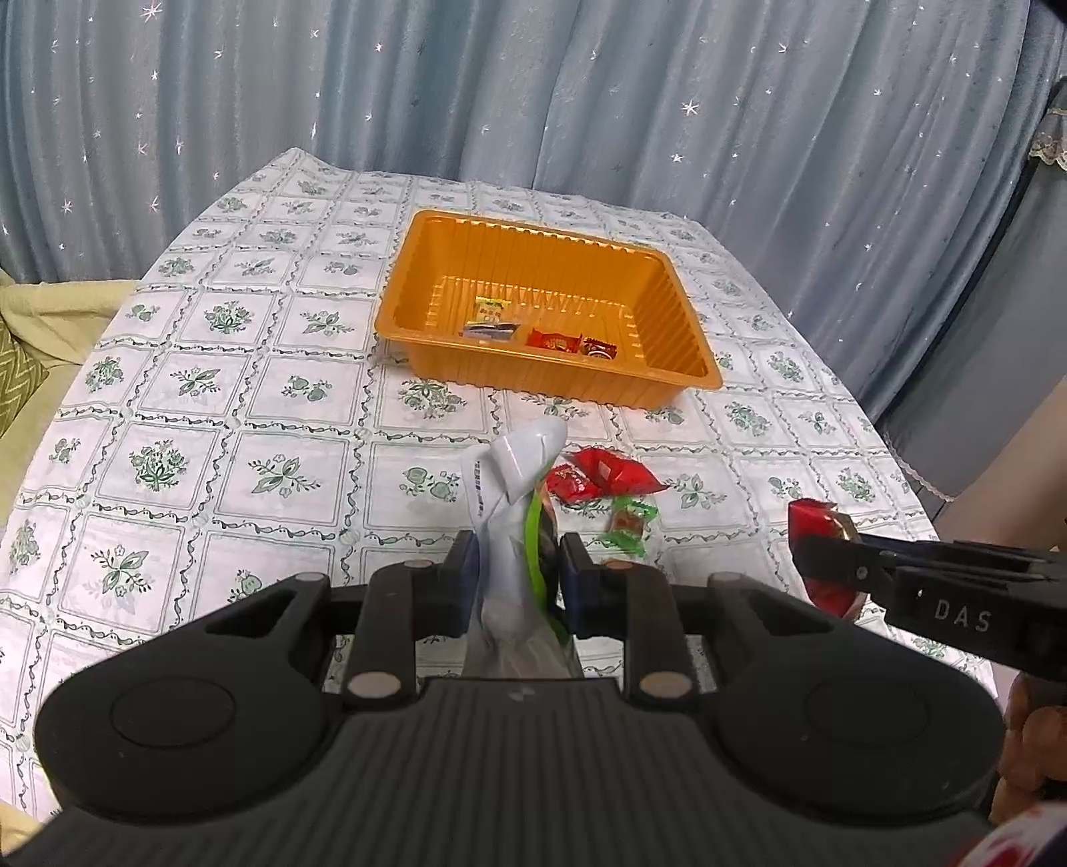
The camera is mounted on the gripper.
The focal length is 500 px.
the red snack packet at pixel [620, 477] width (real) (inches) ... 1.1
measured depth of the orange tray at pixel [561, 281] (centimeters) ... 51.7
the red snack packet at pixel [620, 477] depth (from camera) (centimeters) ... 32.6
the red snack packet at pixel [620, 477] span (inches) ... 2.7
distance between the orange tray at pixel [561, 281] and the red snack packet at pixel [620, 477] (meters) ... 0.268
